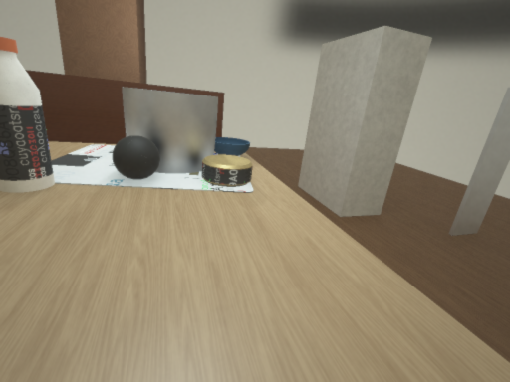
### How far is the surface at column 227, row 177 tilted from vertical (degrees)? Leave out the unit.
0

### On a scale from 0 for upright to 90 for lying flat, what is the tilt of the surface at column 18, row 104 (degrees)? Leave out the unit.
1

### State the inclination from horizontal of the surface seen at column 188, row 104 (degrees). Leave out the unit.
90

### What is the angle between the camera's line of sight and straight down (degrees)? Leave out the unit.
70

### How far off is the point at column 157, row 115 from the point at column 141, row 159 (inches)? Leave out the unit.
3.4

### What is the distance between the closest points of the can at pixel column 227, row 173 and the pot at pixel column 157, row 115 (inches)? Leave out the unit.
0.7

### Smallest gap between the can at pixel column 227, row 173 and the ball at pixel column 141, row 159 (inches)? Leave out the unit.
2.6

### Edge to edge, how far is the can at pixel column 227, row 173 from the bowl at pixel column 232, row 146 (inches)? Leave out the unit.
4.4

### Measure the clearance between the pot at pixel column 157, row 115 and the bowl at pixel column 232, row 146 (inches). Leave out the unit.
1.1

